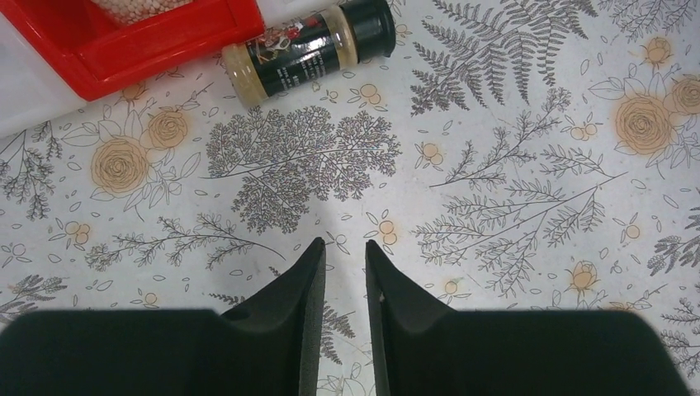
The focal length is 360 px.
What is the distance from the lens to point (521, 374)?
1.22 inches

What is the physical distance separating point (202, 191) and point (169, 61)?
8.4 centimetres

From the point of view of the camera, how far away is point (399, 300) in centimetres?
8.5

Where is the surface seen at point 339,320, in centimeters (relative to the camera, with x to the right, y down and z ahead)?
(-0.8, 7.8, 23.4)

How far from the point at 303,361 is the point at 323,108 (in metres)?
0.19

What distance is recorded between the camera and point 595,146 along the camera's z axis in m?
0.25

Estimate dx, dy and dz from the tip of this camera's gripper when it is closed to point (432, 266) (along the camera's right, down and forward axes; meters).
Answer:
(0.056, 0.024, 0.089)

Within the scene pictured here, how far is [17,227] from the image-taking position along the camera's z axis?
237mm

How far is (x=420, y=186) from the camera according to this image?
243 mm

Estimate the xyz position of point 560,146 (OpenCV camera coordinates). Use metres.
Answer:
(0.146, -0.039, 0.247)

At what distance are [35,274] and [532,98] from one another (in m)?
0.36

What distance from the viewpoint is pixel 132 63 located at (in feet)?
0.69

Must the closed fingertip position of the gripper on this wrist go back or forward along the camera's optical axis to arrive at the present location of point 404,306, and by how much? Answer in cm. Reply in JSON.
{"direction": "back", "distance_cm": 6.8}

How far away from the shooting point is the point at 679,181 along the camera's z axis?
246 millimetres

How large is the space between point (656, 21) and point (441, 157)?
19.0cm

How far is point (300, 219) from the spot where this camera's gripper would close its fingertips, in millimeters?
97

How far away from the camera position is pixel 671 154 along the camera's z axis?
0.812 feet

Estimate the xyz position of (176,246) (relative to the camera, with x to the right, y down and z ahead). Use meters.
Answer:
(-0.118, 0.030, 0.237)

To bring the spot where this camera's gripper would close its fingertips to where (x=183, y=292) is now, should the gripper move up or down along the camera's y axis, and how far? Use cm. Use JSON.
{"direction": "down", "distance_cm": 4.2}

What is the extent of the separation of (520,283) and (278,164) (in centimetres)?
18.3

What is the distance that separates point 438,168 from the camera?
0.802ft

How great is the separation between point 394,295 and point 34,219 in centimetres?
27.0
